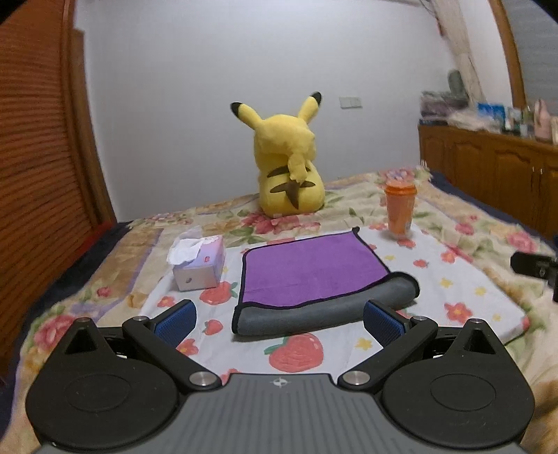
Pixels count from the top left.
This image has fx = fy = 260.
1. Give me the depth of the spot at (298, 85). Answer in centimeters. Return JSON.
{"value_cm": 161.6}
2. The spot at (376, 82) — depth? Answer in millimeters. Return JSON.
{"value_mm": 1631}
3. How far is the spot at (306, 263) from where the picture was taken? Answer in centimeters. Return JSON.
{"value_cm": 56.2}
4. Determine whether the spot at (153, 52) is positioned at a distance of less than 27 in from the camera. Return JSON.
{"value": false}
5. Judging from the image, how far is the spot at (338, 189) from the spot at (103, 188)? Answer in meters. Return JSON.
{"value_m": 1.734}
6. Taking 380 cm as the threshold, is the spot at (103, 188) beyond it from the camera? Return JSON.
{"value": false}
